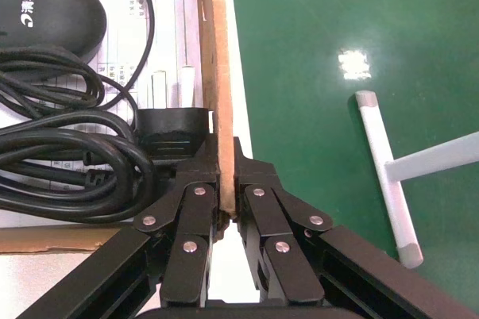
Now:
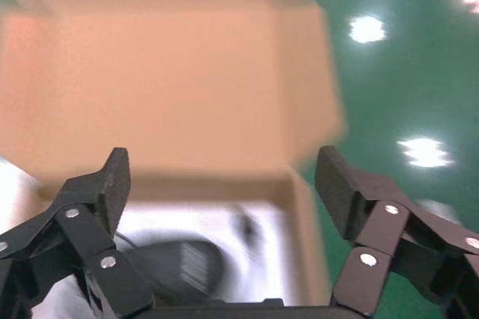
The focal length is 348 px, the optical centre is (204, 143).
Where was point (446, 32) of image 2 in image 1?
out of view
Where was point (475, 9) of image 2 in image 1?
out of view
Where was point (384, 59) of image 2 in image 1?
out of view
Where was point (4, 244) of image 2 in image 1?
on the gripper
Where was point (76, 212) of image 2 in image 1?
on the gripper
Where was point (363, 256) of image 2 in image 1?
on the gripper
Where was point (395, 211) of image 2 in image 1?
on the gripper
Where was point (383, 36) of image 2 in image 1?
out of view
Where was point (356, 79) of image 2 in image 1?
out of view
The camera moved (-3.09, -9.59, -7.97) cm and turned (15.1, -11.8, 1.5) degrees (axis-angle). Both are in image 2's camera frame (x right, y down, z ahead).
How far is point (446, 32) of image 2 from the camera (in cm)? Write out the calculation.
Same point in image 1: out of view, so can't triangulate
Depth by eye ≈ 40.4 cm
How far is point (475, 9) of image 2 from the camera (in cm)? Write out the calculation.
Same point in image 1: out of view, so can't triangulate
Depth by eye ≈ 41.9 cm
